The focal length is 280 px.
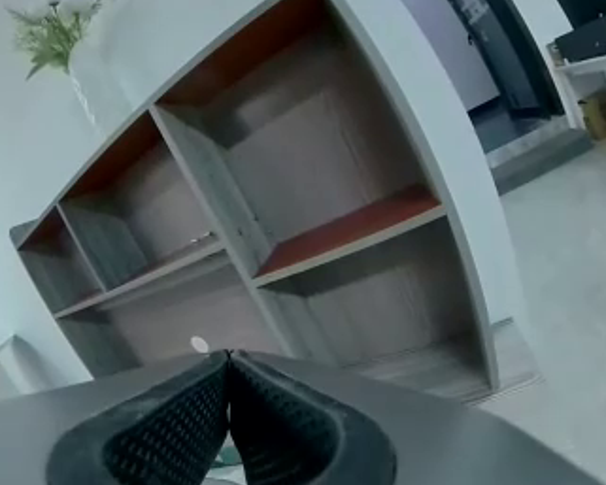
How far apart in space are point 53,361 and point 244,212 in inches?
49.53

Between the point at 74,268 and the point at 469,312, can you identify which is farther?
the point at 74,268

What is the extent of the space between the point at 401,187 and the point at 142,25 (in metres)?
0.520

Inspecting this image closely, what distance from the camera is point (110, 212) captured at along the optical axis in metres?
0.501

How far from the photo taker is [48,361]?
94.2 centimetres

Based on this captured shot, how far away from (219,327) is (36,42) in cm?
64.9

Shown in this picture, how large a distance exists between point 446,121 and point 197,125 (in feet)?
1.163

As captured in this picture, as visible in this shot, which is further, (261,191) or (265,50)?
(261,191)

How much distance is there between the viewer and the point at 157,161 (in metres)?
0.465

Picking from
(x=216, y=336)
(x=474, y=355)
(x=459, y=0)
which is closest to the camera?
(x=474, y=355)

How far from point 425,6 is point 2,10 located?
415.7cm

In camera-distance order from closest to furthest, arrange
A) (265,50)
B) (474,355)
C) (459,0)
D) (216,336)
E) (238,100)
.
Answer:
(265,50) → (238,100) → (474,355) → (216,336) → (459,0)

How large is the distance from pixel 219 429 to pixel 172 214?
18.73 inches

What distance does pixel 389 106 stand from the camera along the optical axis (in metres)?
0.319

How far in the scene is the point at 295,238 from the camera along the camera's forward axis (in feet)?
1.467

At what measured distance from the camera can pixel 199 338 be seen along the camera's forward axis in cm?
60.8

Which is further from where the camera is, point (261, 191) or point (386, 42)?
point (261, 191)

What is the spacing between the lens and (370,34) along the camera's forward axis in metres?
0.334

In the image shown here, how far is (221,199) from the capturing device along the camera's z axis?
0.369m

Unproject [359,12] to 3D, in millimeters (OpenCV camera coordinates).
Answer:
(93, -308, 325)

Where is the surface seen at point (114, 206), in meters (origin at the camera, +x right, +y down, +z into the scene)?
(-0.396, -0.072, 0.513)

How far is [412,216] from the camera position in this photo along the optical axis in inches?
11.80

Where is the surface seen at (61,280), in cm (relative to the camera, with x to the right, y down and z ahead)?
(-62.7, 11.7, 58.3)
